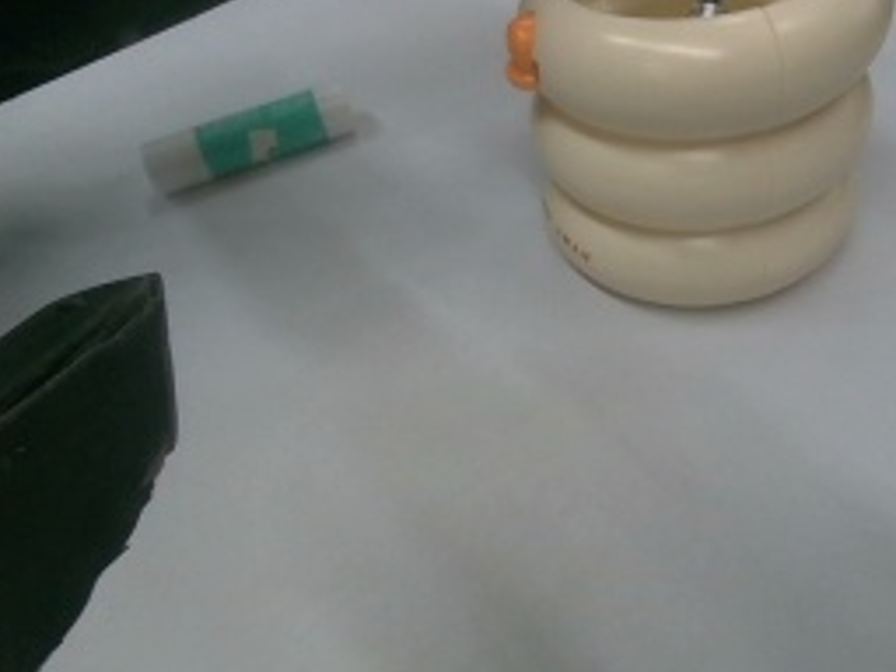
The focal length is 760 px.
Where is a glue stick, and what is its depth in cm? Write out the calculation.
Pixel: (278, 131)
Edges: (147, 173), (346, 106)
Size in the image = √((346 − 147)² + (173 − 106)²) = 210 px
True size ≈ 9.5 cm
Depth = focal length × true size / size in the image = 760 × 9.5 / 210 = 34.4 cm
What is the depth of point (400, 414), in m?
0.240
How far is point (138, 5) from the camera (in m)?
0.220
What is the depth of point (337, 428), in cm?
24.2
